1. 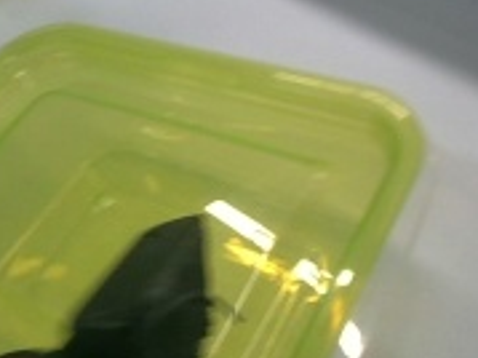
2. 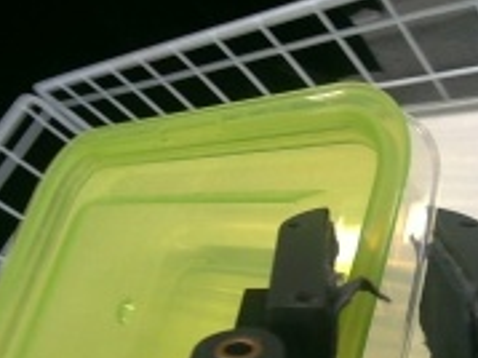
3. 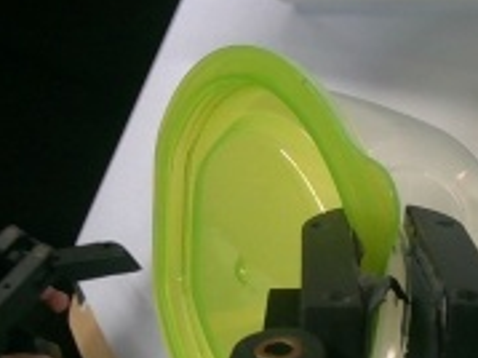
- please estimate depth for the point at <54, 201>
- 1232 millimetres.
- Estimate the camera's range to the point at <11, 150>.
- 1181 millimetres.
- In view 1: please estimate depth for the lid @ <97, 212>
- 223 millimetres.
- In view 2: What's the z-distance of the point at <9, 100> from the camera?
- 1222 millimetres.
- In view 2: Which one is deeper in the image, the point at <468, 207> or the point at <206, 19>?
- The point at <206, 19>.
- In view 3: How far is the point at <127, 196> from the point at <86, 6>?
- 798 millimetres.
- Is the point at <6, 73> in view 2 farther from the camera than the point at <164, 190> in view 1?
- Yes.
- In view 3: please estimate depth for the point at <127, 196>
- 463 millimetres.
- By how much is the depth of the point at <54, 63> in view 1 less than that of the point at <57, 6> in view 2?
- 1081 millimetres.
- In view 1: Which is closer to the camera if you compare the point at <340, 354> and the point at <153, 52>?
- The point at <340, 354>.
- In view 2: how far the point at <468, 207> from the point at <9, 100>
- 1184 millimetres.
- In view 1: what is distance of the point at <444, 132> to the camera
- 200 millimetres.
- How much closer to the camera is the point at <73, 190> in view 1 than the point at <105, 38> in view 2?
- 1129 millimetres.
